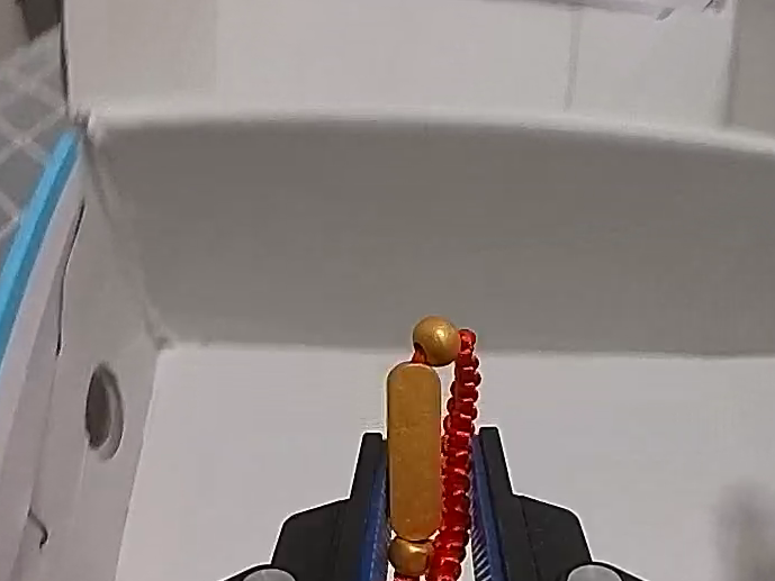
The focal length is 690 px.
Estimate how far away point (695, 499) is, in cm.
25.6
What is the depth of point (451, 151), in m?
0.21
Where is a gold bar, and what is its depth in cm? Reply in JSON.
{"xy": [415, 389], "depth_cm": 10.2}
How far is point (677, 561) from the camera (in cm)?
23.8
